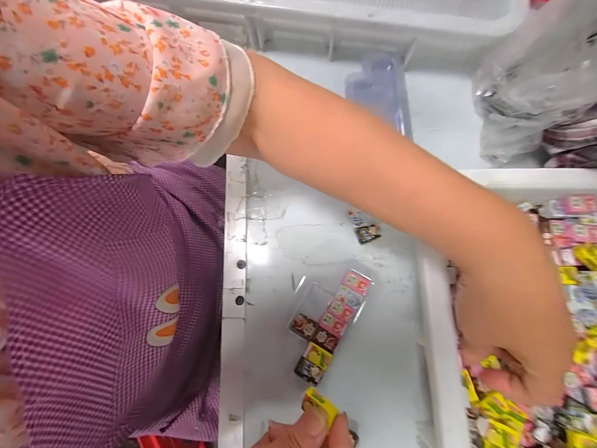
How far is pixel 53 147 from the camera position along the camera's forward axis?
0.141 metres

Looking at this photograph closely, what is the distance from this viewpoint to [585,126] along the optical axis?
0.247 m

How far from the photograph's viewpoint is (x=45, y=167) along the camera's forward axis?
0.149 metres

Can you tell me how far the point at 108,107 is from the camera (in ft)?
0.465

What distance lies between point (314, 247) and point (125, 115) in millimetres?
209

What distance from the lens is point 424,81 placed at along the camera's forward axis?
1.149 ft

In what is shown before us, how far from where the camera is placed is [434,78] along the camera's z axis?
34.6cm

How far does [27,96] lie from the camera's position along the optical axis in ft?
0.399

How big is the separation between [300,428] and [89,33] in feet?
0.847

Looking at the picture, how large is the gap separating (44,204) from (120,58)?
92 millimetres

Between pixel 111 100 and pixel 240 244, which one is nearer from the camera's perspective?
pixel 111 100

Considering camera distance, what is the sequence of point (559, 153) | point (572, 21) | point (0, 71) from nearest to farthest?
point (0, 71) < point (572, 21) < point (559, 153)

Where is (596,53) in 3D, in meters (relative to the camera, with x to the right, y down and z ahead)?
(0.252, -0.145, 0.220)

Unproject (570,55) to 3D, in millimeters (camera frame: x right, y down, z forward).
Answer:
(247, -153, 236)

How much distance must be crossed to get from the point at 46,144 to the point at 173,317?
15.8 cm

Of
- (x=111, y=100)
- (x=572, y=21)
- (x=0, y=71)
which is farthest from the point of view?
(x=572, y=21)

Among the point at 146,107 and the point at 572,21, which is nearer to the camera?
the point at 146,107

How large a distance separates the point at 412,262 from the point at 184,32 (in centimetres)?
28.8

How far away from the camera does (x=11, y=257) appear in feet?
0.441

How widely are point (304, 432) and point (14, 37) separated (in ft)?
0.850

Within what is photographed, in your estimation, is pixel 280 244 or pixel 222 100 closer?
pixel 222 100

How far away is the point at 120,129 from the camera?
0.160 meters

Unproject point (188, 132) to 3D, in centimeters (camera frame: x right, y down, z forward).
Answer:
(-7.3, -6.1, 17.3)
